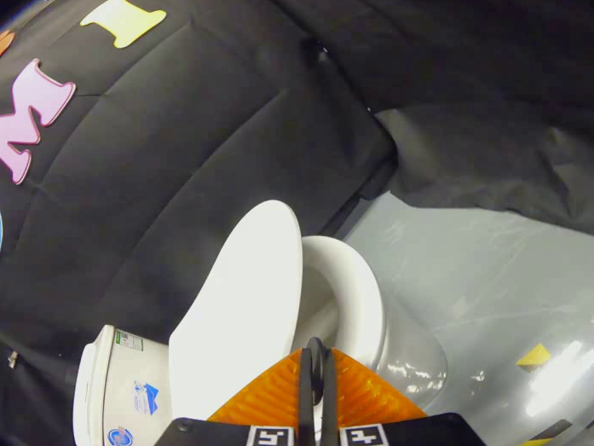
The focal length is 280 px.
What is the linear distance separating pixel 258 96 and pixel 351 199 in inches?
19.71

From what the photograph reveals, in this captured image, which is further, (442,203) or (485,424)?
(442,203)

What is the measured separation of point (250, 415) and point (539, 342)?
0.626 meters

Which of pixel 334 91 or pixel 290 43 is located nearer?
pixel 290 43

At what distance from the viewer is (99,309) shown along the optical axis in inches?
29.26

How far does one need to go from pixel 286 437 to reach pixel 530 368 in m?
0.617

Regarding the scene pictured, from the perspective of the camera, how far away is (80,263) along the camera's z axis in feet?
2.181

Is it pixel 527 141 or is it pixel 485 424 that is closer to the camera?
pixel 485 424

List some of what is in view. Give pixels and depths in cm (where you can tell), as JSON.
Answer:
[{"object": "toilet lid", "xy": [238, 307]}, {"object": "seat", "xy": [353, 290]}, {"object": "shiny floor", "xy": [515, 264], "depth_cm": 50.5}, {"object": "tank", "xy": [114, 392], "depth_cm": 31.5}]

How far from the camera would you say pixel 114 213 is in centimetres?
65.4

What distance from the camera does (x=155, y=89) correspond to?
56.5 cm

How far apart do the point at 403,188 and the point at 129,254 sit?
911 mm

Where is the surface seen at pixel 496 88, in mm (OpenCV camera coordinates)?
(434, -363, 437)

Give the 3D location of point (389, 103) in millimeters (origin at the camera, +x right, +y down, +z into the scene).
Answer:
(272, -426, 754)

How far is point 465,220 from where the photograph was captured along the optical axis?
67.1 centimetres

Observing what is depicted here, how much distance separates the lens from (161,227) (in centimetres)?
71.5

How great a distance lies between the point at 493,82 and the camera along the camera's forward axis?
43.0cm

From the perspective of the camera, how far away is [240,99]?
2.145ft
